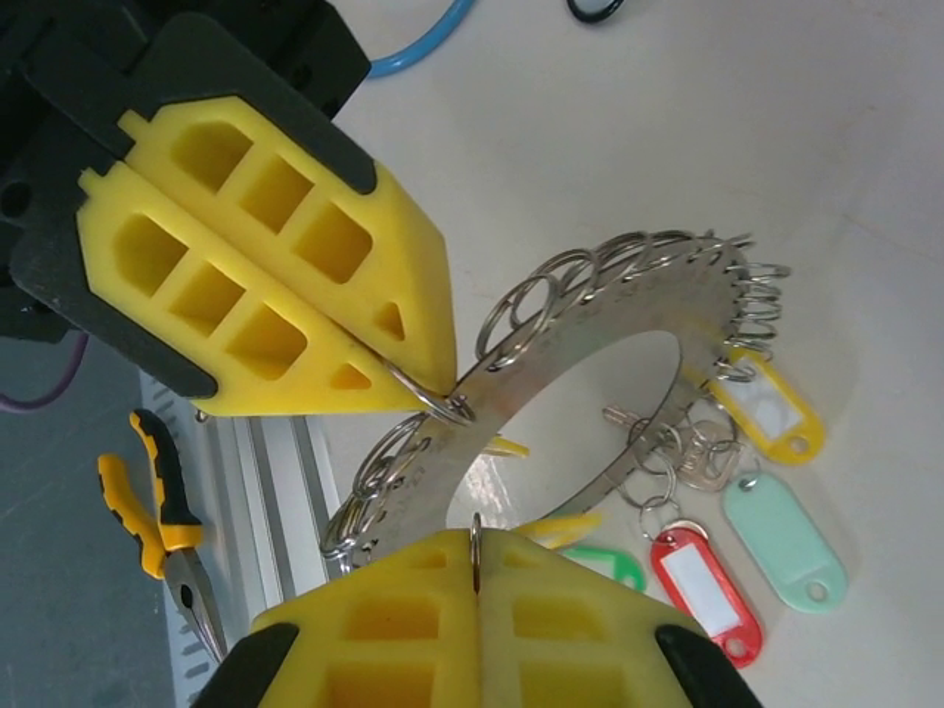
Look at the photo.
Suppose the right side of the image were blacked out. Would the green tag located at (804, 571) be hidden?
yes

Suppose a robot drags the red tag located at (686, 567) a little to the left. Relative to the image, is that away from the centre or toward the centre?
toward the centre

Suppose the image is mirrored across its vertical midline. Is the red tag located at (686, 567) then left or right of centre?
left

